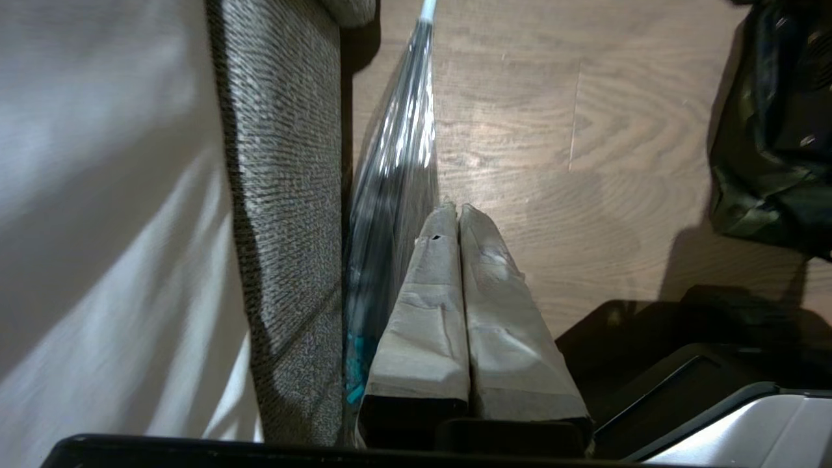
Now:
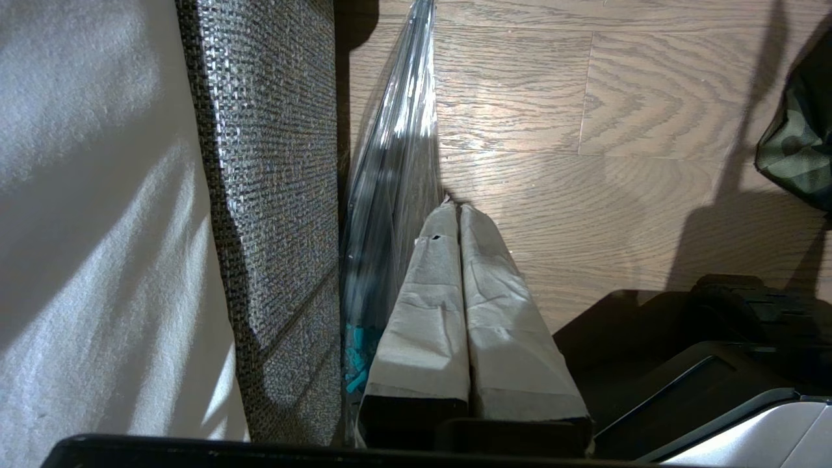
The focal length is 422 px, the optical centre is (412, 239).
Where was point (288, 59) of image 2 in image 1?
[301, 78]
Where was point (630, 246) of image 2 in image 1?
[621, 258]
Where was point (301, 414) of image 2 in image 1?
[305, 413]
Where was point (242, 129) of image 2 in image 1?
[260, 138]
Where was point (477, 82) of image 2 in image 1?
[473, 103]
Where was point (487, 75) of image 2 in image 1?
[482, 96]
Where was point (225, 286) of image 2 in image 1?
[242, 281]
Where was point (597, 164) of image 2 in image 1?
[587, 180]
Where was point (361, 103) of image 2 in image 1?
[363, 122]
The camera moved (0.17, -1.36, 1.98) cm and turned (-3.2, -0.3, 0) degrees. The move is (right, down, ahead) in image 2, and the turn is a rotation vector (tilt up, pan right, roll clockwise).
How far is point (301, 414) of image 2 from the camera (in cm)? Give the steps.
Same point in image 1: (305, 413)
Lens distortion: small
Corrected for the turn = (305, 413) rotated by (3.2, 0.3, 0) degrees = (310, 386)
Disparity in y = 386 - 414 = -28 px
Pixels from centre = 386 - 239 = 147 px
Depth = (focal length * move down - pixels from centre * move ahead) / disparity = (422 * (-1.36) - 147 * 1.98) / (-28) = (-573.92 - 291.06) / (-28) = -864.98 / (-28) = 30.9 cm
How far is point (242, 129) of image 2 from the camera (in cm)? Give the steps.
Same point in image 1: (260, 138)
Lens distortion: small
Corrected for the turn = (260, 138) rotated by (3.2, 0.3, 0) degrees = (260, 113)
Disparity in x = 260 - 242 = 18 px
Pixels from centre = 260 - 412 = -152 px
Depth = (focal length * move right - pixels from centre * move ahead) / disparity = (422 * 0.17 - (-152) * 1.98) / 18 = (71.74 - (-300.96)) / 18 = 372.7 / 18 = 20.7 cm
